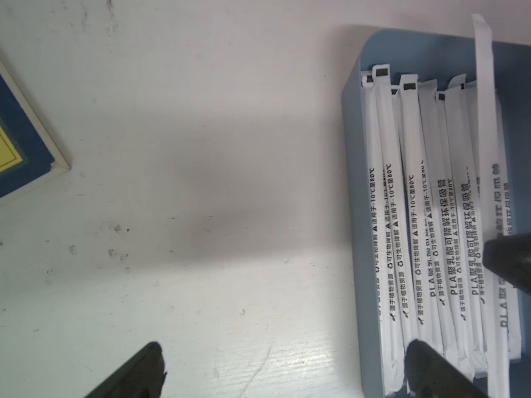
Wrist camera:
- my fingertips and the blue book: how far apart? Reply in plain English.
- The distance separating the blue book from the fingertips is 190 millimetres.
